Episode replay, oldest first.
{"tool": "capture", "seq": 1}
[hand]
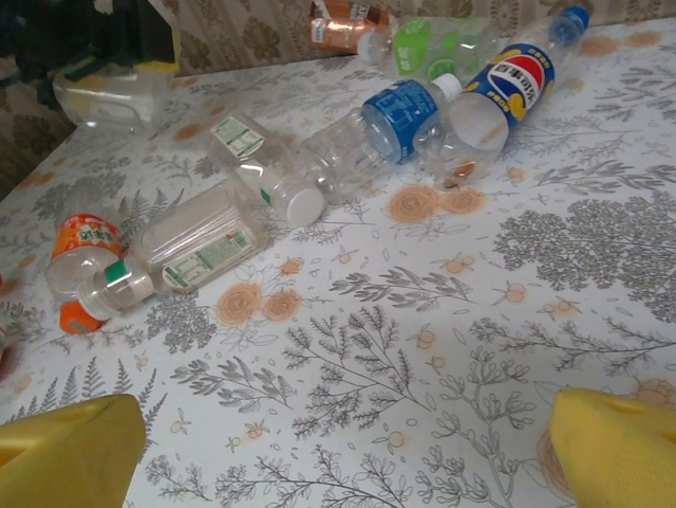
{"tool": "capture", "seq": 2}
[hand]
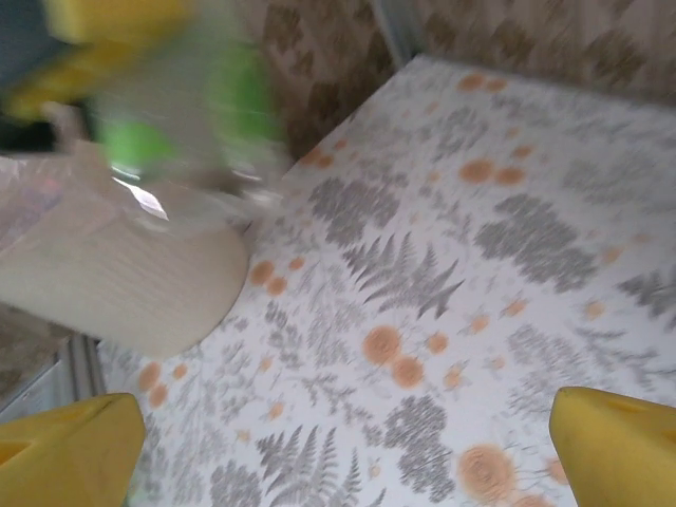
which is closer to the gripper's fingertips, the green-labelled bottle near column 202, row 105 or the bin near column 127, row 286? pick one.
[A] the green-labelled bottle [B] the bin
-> A
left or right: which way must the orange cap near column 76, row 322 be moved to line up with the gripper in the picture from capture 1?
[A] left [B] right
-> B
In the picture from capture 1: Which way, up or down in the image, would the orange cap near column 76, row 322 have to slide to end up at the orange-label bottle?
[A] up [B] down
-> A
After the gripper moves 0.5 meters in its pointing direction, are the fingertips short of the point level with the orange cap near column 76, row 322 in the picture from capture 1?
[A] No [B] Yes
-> A
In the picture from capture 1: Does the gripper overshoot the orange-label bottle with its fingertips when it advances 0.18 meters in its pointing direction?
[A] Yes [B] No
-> B
